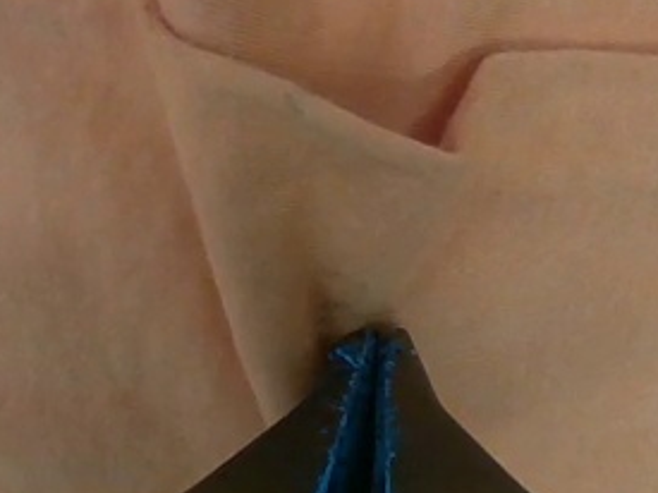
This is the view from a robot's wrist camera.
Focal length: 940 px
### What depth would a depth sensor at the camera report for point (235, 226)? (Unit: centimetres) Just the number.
15.1

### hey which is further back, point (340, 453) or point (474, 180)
point (474, 180)

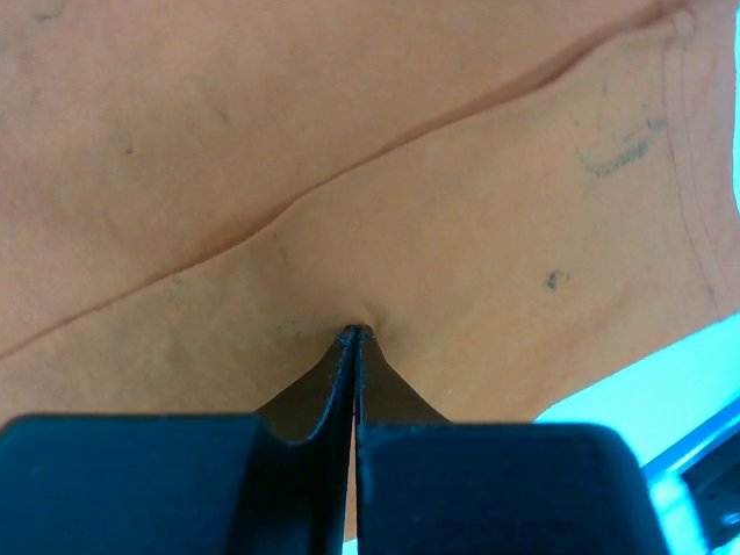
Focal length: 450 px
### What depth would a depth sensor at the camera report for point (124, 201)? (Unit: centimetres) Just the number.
12.9

